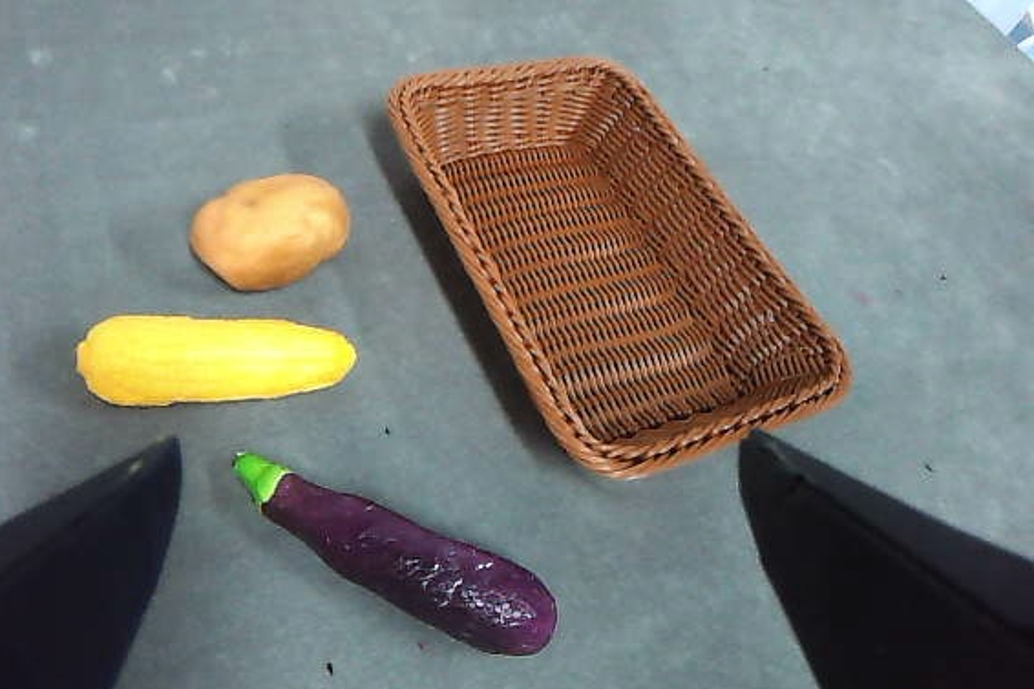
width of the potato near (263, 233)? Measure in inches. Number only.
3.4
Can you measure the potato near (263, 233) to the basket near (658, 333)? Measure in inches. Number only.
10.0
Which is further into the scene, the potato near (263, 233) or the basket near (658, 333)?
basket
